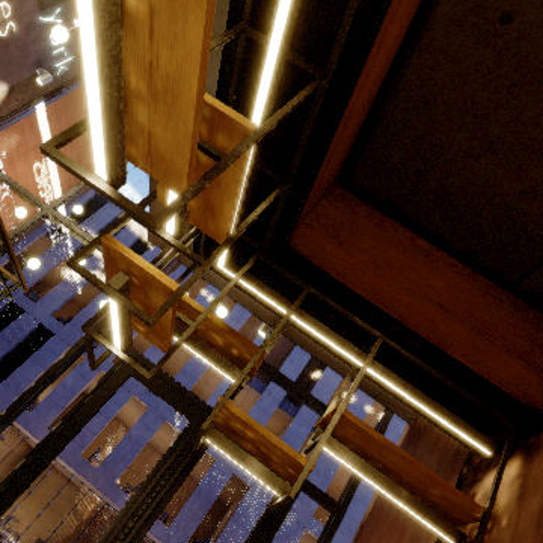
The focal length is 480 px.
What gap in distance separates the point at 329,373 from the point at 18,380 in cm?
1532

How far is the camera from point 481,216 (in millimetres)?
3456

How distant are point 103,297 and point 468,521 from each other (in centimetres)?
2461

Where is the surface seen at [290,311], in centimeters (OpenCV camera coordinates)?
(12, 27, 324)

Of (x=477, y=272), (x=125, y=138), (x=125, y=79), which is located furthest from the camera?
(x=477, y=272)

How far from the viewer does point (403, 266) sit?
3.61 meters

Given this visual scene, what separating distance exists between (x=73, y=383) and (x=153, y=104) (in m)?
23.8

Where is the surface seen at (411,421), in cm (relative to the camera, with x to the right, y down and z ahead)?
(165, 177, 575)

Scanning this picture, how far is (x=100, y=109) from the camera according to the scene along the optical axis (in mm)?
1334

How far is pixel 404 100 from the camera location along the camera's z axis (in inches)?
126

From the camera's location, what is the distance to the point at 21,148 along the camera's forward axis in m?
9.08

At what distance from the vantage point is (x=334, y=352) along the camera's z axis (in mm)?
3776

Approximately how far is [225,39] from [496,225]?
2.31m

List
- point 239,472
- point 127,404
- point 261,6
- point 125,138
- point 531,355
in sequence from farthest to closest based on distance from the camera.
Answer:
point 127,404 > point 239,472 > point 531,355 > point 261,6 > point 125,138

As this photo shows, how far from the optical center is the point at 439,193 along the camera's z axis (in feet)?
11.6

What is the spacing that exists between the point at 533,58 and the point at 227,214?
1900 millimetres

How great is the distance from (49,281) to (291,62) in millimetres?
33303

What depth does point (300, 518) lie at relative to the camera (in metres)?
21.7

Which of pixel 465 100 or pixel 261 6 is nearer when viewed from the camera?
pixel 261 6

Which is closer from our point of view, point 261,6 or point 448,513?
point 261,6

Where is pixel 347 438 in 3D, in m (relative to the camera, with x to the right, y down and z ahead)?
(0.49, 1.08, 3.14)

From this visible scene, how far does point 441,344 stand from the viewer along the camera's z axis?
330 centimetres
